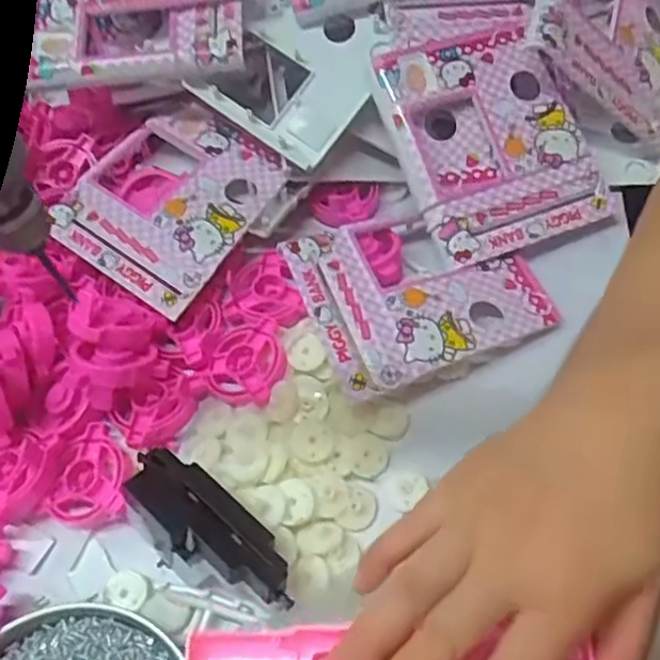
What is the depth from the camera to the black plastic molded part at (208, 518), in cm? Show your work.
Edge pixels: (138, 461), (293, 604)
Real size across the line of sight ≈ 10.3 cm
Apparent size = sqrt((293 - 138)^2 + (604 - 461)^2) = 211 px
Focal length ≈ 690 px
Distance from the camera = focal length * real size / apparent size = 690 * 10.3 / 211 = 33.7 cm
